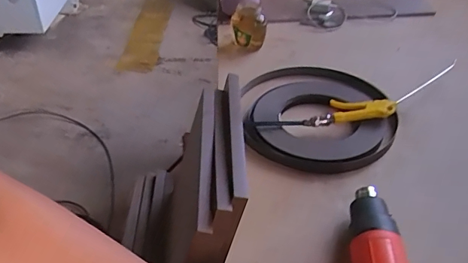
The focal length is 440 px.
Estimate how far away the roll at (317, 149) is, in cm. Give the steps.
Opposite edges: (244, 119), (398, 119)
Physical size: about 31.3 cm
Apparent size = 398 - 244 = 154 px
Depth = focal length * physical size / apparent size = 440 * 31.3 / 154 = 89.4 cm
